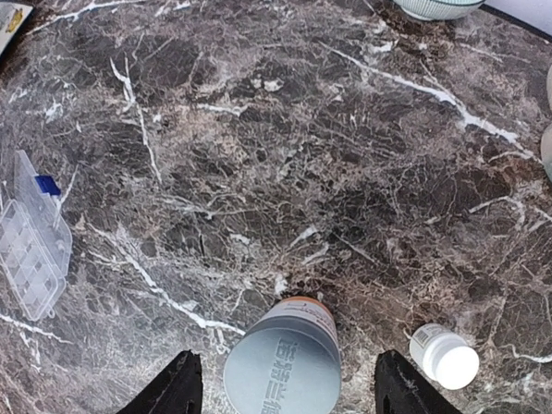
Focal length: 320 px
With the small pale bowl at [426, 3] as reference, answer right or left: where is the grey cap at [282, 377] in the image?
left
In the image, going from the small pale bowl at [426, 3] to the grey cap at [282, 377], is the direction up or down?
down
